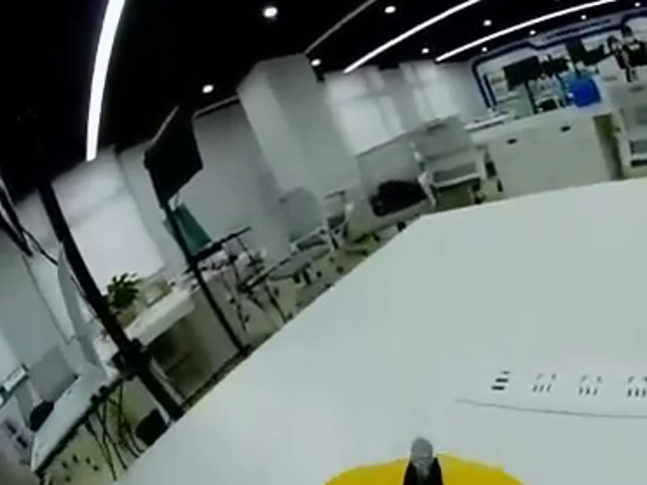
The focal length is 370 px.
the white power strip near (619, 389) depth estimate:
20.0 cm.
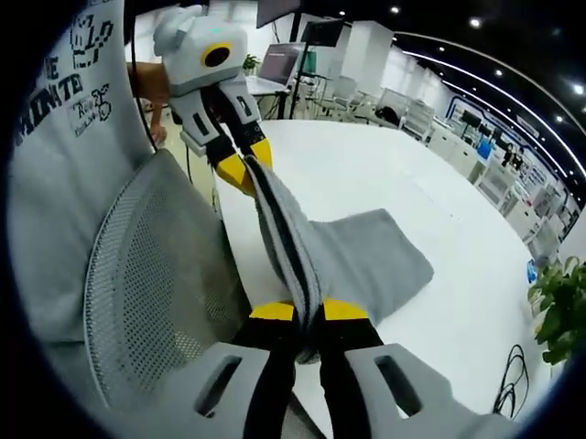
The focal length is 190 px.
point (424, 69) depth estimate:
402.4 cm.
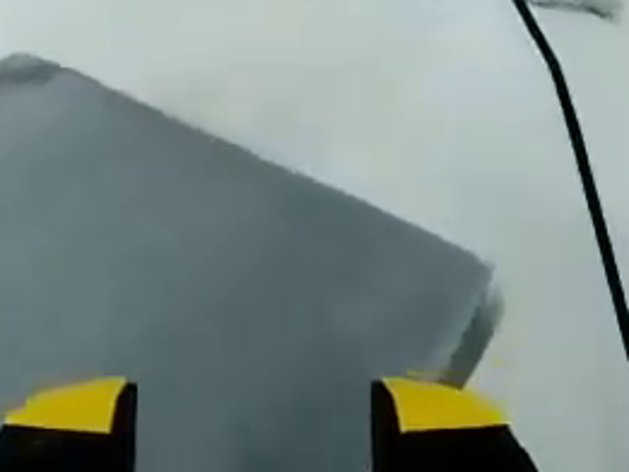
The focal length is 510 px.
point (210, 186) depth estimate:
25.5 cm.
